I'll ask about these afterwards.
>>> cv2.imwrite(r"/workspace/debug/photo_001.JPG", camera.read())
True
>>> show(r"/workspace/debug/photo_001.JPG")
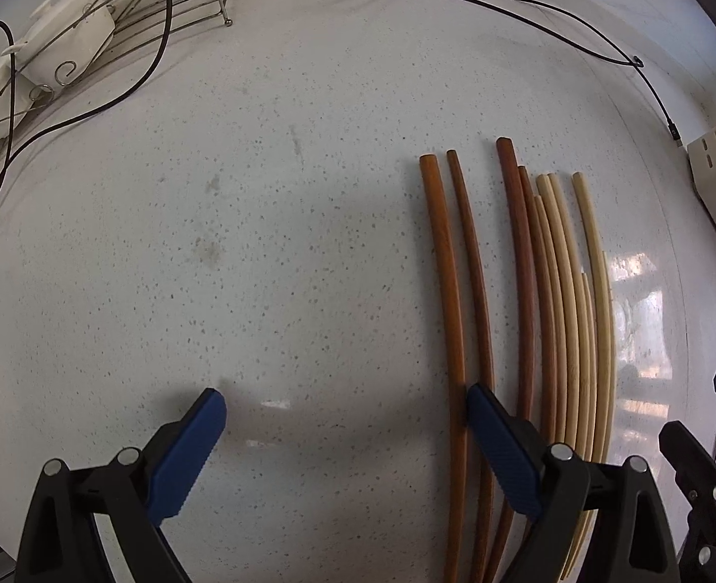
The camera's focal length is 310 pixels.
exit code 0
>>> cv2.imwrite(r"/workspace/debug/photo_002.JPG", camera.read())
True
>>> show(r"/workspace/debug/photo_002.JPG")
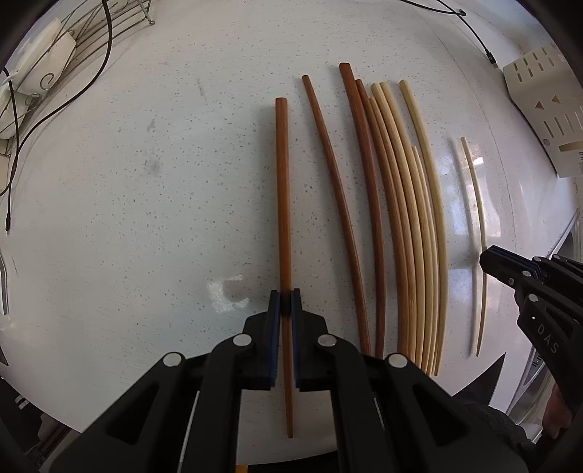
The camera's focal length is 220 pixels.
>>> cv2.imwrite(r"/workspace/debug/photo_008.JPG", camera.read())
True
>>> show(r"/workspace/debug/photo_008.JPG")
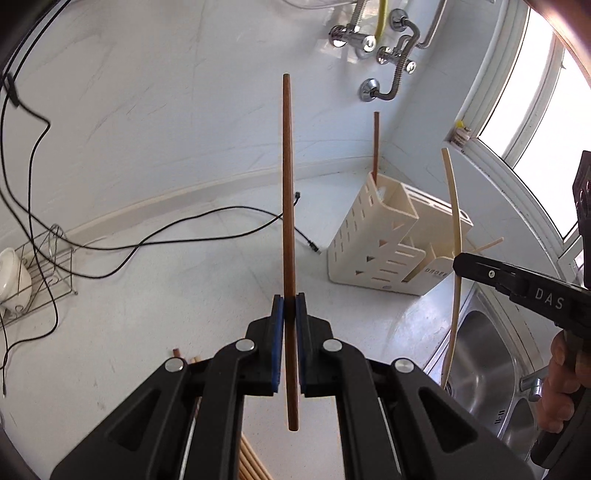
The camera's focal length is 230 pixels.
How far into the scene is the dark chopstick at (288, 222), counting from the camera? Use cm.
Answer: 13.0 cm
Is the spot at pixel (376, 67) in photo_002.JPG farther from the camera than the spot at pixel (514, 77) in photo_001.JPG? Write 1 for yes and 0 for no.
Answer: 0
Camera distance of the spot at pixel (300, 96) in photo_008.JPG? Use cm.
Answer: 35.0 cm
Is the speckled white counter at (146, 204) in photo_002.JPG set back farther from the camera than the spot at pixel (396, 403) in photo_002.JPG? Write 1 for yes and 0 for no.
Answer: 1
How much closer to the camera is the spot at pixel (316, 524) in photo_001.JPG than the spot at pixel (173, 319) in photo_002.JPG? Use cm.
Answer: 2.5 cm
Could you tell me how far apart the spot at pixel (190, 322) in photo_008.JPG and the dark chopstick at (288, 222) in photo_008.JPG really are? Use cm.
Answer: 23.0 cm
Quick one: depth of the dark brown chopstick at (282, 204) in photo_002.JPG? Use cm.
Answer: 12.4 cm
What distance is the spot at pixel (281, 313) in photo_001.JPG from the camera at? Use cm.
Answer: 12.0 cm
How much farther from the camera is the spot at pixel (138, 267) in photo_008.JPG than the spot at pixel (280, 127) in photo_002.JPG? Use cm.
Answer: 17.9 cm
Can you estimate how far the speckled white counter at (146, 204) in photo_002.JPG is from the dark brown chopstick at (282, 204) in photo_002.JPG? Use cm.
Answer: 9.0 cm
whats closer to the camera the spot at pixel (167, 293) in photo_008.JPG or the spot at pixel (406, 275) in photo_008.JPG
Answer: The spot at pixel (167, 293) in photo_008.JPG
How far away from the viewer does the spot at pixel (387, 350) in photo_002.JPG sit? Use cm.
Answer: 14.0 cm
